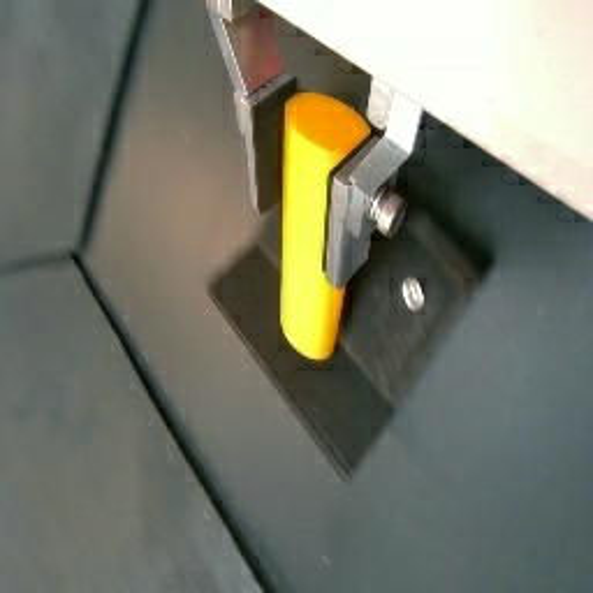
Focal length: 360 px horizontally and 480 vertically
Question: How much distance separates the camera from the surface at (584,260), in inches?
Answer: 6.1

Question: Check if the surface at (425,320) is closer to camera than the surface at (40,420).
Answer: yes

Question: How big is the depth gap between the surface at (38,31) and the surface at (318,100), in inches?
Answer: 5.7

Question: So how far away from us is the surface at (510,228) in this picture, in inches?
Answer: 6.7

